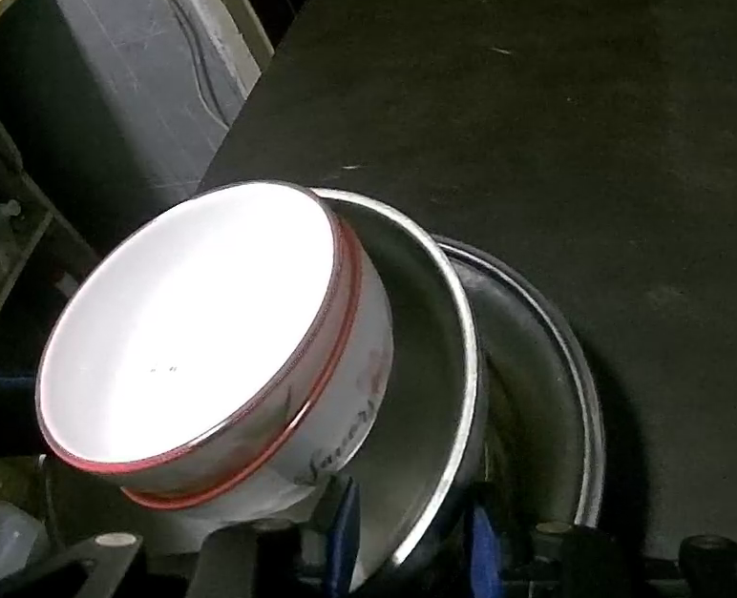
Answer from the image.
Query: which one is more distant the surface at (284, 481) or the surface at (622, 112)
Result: The surface at (622, 112).
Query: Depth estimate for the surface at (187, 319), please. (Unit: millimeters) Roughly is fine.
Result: 151 mm.
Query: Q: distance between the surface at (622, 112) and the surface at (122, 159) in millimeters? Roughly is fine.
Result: 1091 mm.
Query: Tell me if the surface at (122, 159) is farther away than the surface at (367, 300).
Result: Yes.
